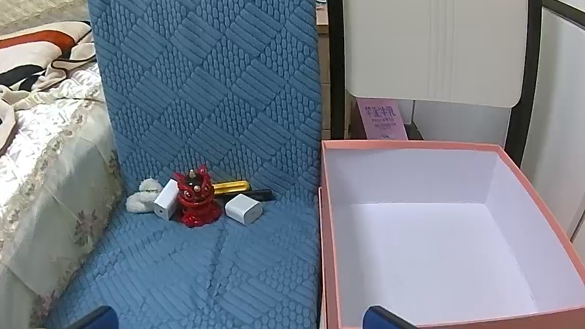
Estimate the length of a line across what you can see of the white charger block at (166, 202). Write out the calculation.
Real size ≈ 5.7 cm
Edges: (157, 215), (178, 188)
Apparent size = √((178 − 157)² + (215 − 188)²) = 34 px
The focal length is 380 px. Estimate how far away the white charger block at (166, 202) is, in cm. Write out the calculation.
Depth = focal length × real size ÷ apparent size = 380 × 5.7 ÷ 34 = 63.7 cm
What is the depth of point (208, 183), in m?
0.582
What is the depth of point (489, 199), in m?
0.541
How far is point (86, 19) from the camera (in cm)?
114.1
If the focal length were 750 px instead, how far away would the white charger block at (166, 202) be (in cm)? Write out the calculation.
Depth = focal length × real size ÷ apparent size = 750 × 5.7 ÷ 34 = 125.7 cm
